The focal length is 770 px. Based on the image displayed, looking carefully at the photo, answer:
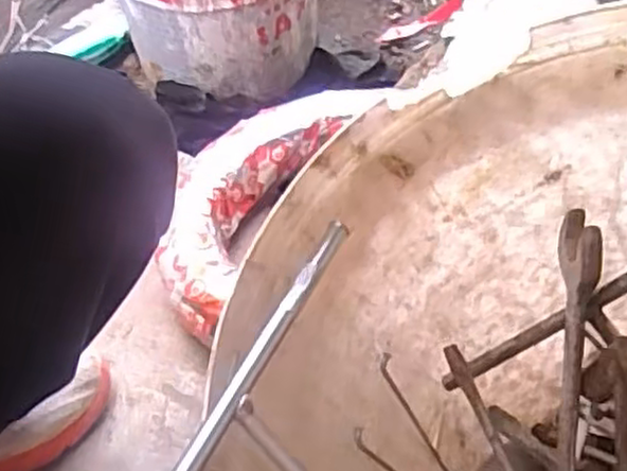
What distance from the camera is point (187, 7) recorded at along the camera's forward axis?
92.9 centimetres

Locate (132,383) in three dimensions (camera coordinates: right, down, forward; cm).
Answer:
(-16.4, 13.3, 70.2)

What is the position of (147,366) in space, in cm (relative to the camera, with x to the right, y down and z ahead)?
(-15.3, 12.0, 71.3)

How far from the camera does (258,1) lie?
940 mm

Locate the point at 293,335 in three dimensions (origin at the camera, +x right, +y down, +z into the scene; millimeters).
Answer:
(-8, 43, 334)

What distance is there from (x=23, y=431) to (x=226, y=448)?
407mm

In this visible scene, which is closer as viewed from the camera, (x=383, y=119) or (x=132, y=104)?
(x=383, y=119)

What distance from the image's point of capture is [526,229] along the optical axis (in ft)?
1.339

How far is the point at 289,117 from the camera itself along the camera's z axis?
0.827 meters

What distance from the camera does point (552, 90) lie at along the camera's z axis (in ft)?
1.095

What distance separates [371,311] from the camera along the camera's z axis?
385 mm

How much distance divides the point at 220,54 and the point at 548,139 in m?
0.703

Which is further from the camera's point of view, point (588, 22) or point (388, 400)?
point (388, 400)

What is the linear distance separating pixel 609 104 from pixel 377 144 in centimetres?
10.4

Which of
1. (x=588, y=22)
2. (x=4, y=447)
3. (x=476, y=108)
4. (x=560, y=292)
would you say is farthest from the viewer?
(x=4, y=447)

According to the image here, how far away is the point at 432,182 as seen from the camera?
364 millimetres

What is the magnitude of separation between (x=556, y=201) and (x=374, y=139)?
0.120m

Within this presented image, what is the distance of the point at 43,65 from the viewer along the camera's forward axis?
361mm

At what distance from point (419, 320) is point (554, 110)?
0.453 ft

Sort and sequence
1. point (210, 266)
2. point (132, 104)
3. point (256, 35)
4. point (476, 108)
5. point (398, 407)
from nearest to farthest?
point (476, 108), point (132, 104), point (398, 407), point (210, 266), point (256, 35)

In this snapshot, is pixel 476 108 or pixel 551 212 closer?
pixel 476 108

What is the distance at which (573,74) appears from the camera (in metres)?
0.326

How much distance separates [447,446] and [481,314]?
0.093 m
